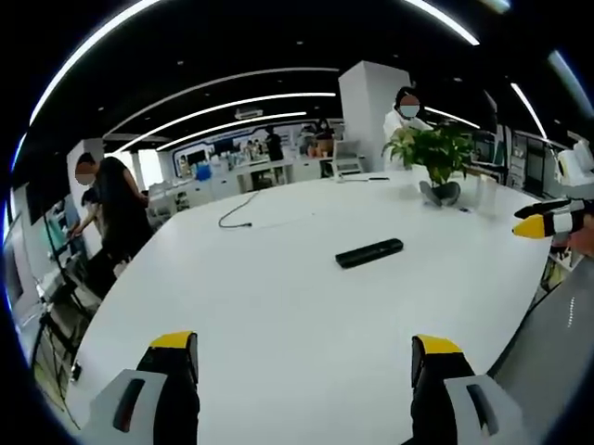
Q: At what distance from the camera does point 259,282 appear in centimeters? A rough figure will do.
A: about 36 centimeters
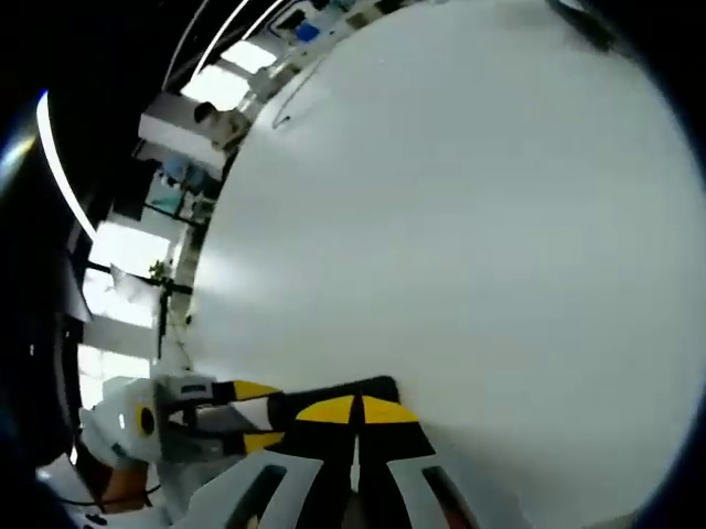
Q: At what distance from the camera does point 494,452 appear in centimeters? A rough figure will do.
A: about 9 centimeters
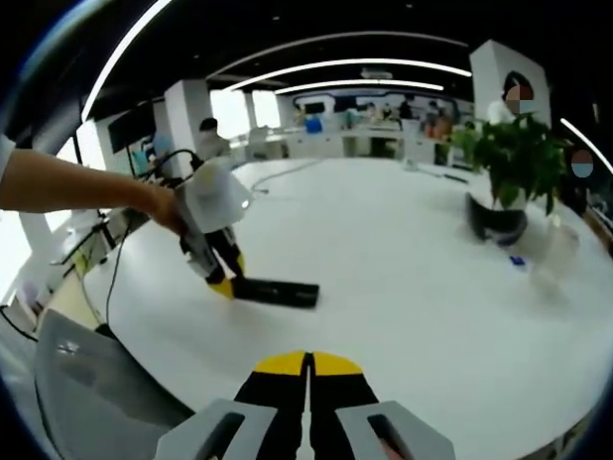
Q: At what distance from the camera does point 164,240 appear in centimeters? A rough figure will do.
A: about 52 centimeters
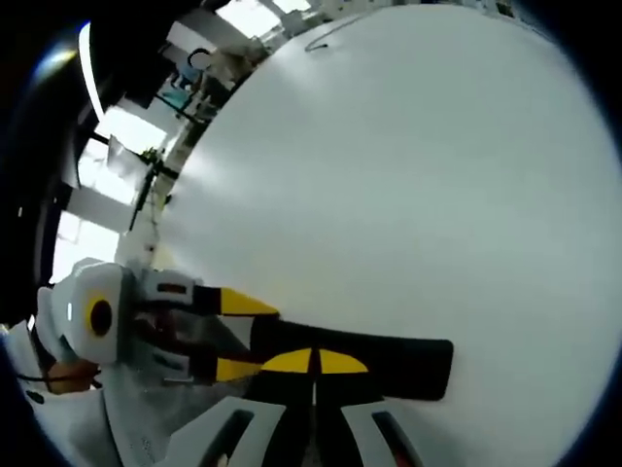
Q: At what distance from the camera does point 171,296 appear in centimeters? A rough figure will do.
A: about 13 centimeters
